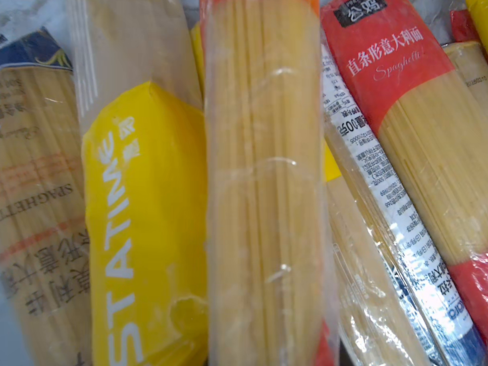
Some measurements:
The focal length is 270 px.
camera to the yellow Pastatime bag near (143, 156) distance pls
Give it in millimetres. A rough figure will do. ~129 mm
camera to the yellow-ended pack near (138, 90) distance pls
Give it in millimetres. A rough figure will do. ~141 mm
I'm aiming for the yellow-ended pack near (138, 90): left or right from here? Left
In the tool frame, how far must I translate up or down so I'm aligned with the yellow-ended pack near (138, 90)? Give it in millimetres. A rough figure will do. Up 63 mm
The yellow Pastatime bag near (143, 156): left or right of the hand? Left
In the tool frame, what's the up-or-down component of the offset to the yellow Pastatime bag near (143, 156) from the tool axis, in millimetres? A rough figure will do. Up 38 mm
